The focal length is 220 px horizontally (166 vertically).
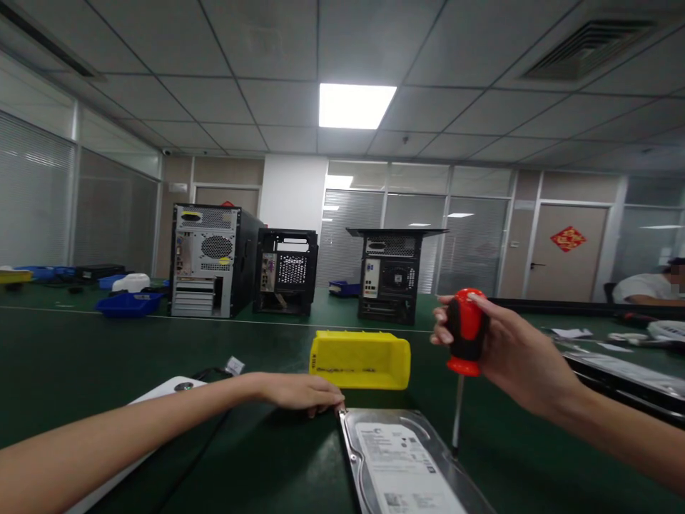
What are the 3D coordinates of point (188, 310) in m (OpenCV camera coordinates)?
(-0.452, 0.210, 0.599)

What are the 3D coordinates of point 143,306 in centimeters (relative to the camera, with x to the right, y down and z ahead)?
(-55.5, 18.7, 55.1)

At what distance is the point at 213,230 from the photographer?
585 millimetres

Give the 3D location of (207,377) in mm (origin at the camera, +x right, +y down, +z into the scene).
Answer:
(-205, 246, 316)

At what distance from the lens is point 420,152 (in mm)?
2954

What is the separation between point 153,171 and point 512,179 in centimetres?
569.6

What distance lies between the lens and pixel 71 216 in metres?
2.09

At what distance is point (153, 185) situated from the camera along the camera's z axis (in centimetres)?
321.6

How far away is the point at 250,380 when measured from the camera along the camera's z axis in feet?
0.72

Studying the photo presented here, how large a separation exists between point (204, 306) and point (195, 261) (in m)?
0.18

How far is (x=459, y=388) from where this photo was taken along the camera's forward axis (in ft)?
0.77

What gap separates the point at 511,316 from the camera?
20.7cm

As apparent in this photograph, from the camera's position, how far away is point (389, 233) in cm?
72.6

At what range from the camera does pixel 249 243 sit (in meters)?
0.69
